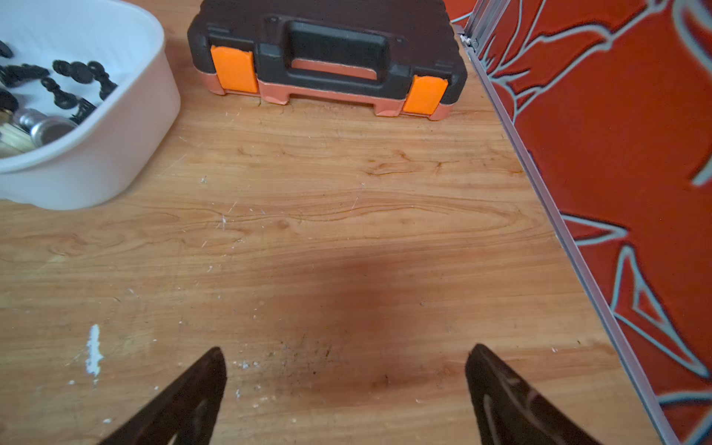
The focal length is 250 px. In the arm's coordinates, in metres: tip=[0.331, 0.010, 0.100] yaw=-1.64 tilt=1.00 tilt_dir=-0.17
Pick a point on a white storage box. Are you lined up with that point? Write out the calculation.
White storage box: pixel (82, 169)
Where the gripper would land if lowered straight down: (330, 365)
Gap right in the image ≈ -0.168 m
Gap up in the image ≈ 0.101 m
Image right, in the arm's axes = (cos(yaw), sin(yaw)) = (cos(-1.64), sin(-1.64)) = (-0.069, -0.998)
Image up, in the arm's axes = (-sin(yaw), cos(yaw)) = (0.998, -0.069)
Move = gap right × image right + gap up × image up = -0.168 × (-0.069, -0.998) + 0.101 × (0.998, -0.069) = (0.112, 0.161) m
Goal = tip + move = (0.331, 0.010) + (0.112, 0.161) = (0.443, 0.171) m
Length of the move = √(0.112² + 0.161²) = 0.196 m
Lined up (within 0.02 m)? 0.196 ≥ 0.02, so no
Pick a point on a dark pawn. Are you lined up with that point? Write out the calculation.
Dark pawn: pixel (95, 67)
Where the gripper would land if lowered straight down: (330, 365)
Gap right in the image ≈ -0.219 m
Gap up in the image ≈ 0.210 m
Image right, in the arm's axes = (cos(yaw), sin(yaw)) = (cos(-1.64), sin(-1.64)) = (-0.069, -0.998)
Image up, in the arm's axes = (-sin(yaw), cos(yaw)) = (0.998, -0.069)
Move = gap right × image right + gap up × image up = -0.219 × (-0.069, -0.998) + 0.210 × (0.998, -0.069) = (0.225, 0.204) m
Goal = tip + move = (0.331, 0.010) + (0.225, 0.204) = (0.556, 0.214) m
Length of the move = √(0.225² + 0.204²) = 0.304 m
Lined up (within 0.02 m)? 0.304 ≥ 0.02, so no
